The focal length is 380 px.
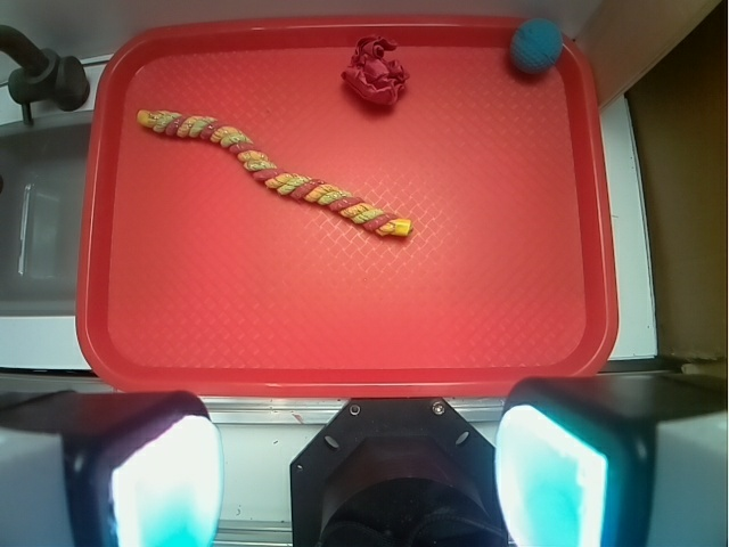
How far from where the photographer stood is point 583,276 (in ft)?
0.955

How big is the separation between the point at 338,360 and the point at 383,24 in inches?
10.87

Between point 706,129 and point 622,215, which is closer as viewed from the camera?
point 706,129

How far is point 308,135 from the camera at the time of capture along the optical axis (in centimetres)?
30.7

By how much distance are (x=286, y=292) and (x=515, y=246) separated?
0.605 ft

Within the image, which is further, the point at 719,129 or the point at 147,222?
the point at 147,222

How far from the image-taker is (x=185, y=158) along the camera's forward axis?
310mm

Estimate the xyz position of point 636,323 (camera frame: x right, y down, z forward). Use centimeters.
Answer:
(23.7, 3.6, 29.2)

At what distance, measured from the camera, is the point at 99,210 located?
301 mm

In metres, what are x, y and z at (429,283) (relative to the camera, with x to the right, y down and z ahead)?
(0.065, 0.003, 0.294)

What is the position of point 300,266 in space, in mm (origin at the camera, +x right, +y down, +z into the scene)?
(-37, -10, 298)

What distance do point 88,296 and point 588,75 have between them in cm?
44.2

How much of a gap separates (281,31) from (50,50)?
0.694 ft

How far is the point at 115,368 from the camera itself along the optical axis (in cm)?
29.3

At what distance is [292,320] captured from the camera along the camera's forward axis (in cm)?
29.5

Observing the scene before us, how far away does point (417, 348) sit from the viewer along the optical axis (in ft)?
0.951

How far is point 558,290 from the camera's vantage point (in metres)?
0.291

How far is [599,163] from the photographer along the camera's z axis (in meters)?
0.282

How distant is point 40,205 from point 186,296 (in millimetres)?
182

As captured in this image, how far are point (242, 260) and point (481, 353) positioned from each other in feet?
0.662
